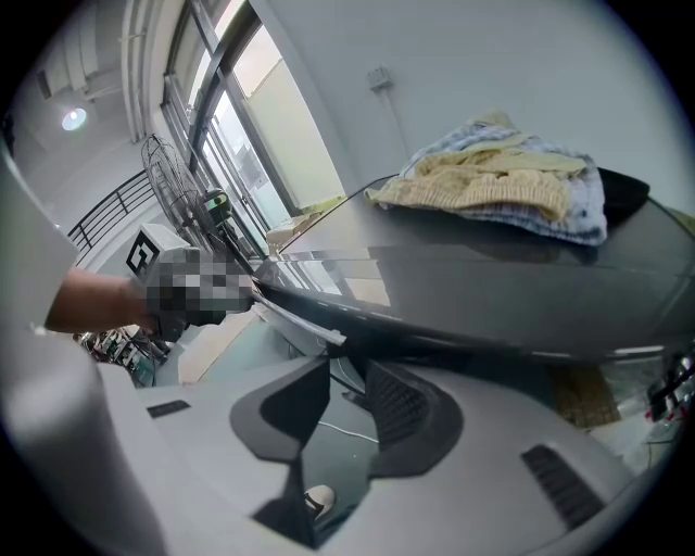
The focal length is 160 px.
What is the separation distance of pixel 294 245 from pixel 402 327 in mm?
210

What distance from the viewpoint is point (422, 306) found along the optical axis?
75mm

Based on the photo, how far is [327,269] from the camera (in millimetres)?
137

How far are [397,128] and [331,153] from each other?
357mm

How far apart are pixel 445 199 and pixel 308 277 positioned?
0.425 feet

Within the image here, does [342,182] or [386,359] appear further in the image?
[342,182]

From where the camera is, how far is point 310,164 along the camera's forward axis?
1220 mm

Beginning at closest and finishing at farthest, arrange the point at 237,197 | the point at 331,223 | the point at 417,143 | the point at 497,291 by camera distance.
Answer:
1. the point at 497,291
2. the point at 331,223
3. the point at 417,143
4. the point at 237,197

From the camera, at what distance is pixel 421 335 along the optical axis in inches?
3.15

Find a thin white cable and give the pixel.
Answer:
(349, 432)

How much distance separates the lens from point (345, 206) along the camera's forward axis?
1.054 feet

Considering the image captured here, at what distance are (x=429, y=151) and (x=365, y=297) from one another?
190 millimetres

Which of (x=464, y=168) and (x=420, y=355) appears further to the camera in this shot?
(x=464, y=168)

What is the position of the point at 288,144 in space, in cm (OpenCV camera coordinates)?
(-51.3, -114.7, 116.4)

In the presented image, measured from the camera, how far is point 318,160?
115.1cm

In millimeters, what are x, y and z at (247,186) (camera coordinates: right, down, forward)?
(-1316, -1180, 1803)

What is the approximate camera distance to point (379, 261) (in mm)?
123

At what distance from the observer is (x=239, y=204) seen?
2090mm
